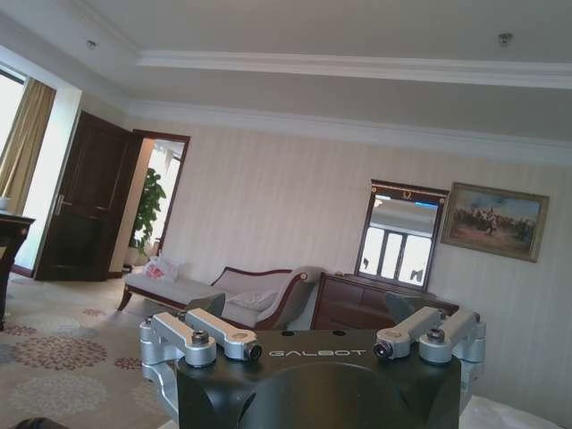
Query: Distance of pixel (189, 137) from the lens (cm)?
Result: That's 445.8 cm.
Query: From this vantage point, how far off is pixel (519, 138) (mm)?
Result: Maybe 3363 mm.
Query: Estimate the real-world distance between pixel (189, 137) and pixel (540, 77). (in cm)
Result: It comes to 361.3 cm.
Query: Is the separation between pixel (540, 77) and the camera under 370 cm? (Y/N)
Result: Y
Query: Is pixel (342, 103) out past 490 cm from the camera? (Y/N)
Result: N
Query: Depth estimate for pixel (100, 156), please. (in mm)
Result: 4335 mm or so.
